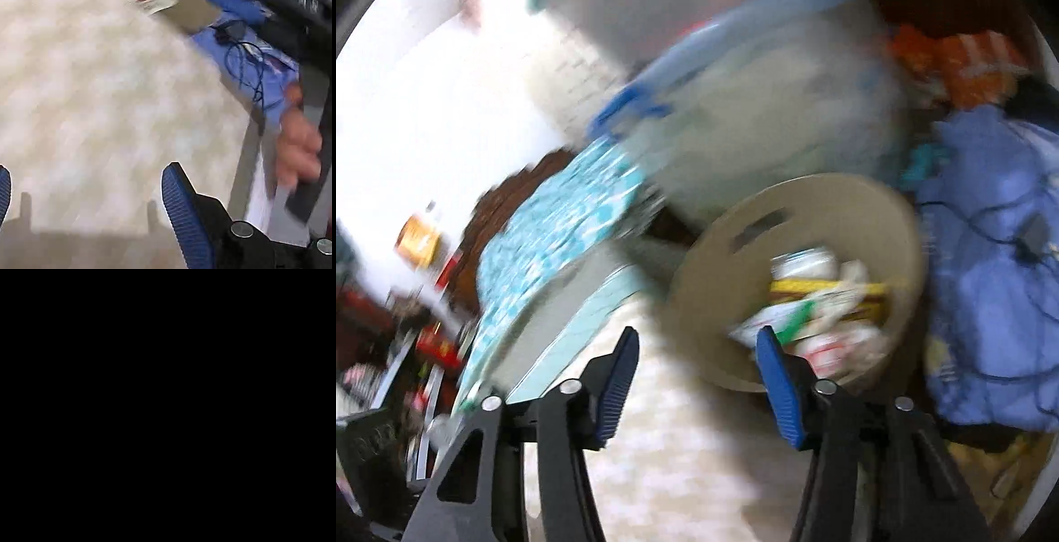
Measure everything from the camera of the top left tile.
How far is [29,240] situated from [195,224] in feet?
0.308

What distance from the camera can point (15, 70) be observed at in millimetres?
168

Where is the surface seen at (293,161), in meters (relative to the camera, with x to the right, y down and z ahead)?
(0.095, 0.021, 0.213)

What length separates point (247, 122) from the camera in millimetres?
266

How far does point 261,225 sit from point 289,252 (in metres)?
0.158

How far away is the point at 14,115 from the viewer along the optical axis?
157 mm

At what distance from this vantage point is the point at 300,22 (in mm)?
178

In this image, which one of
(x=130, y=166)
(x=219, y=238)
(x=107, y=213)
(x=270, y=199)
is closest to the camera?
(x=219, y=238)

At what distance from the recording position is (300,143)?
0.210 meters

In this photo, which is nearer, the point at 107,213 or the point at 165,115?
the point at 107,213

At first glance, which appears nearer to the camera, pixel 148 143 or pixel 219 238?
pixel 219 238

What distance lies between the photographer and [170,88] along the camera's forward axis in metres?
0.230

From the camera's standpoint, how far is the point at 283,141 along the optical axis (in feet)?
0.717

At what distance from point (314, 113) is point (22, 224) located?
20.4cm

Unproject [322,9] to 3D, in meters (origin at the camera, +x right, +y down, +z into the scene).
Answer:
(0.105, -0.073, 0.166)

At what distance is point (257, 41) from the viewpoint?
701 millimetres

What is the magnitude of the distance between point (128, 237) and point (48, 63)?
0.391ft

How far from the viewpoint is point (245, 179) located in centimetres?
23.9

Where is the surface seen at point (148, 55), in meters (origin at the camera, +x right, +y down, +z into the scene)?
(-0.012, -0.061, 0.231)

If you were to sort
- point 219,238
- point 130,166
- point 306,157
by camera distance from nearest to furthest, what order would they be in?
1. point 219,238
2. point 130,166
3. point 306,157

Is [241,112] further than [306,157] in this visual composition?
Yes

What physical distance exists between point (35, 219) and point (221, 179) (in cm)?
13.4

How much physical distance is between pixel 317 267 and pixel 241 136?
190mm
